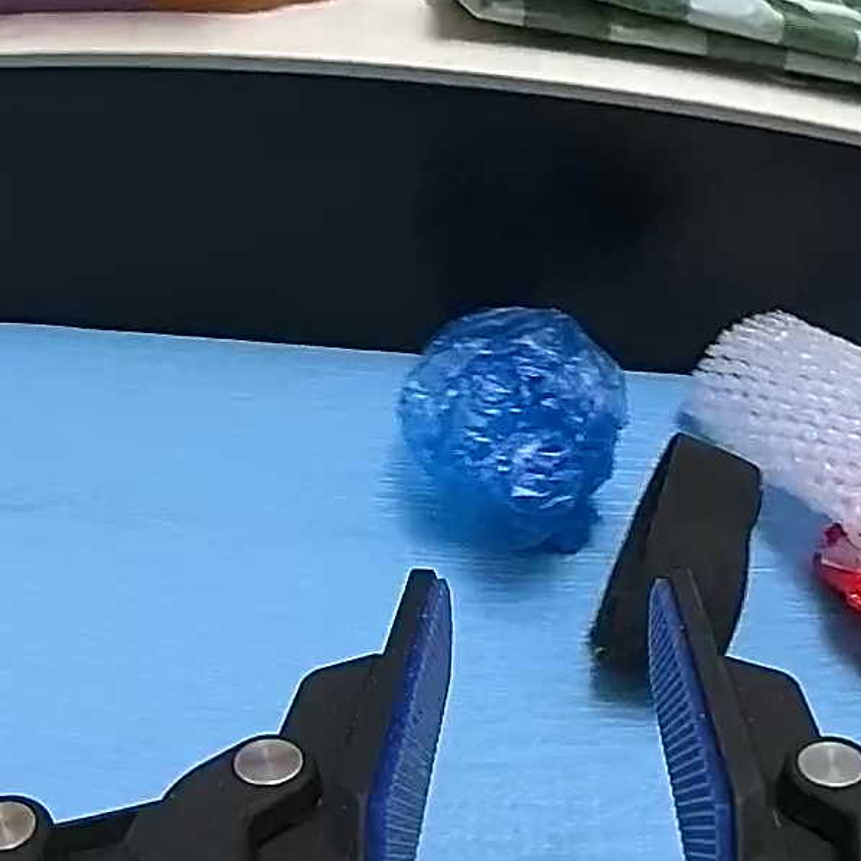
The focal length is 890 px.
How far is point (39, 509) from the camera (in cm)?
21.7
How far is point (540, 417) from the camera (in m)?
0.218
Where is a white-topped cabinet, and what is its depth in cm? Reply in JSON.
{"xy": [267, 41], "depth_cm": 23.9}
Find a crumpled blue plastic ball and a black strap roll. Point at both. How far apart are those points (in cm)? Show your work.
Crumpled blue plastic ball: at (515, 426), depth ≈ 21.8 cm
Black strap roll: at (681, 541), depth ≈ 19.9 cm
Offset in the image plane ≈ 4.6 cm
Depth offset = 21.8 - 19.9 = 1.9 cm
Straight-line distance = √(offset in the image plane² + depth offset²) = √(4.6² + 1.9²) = 5.0 cm
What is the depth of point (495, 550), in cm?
23.8
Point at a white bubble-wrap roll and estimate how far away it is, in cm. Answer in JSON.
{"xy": [844, 426], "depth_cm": 23.8}
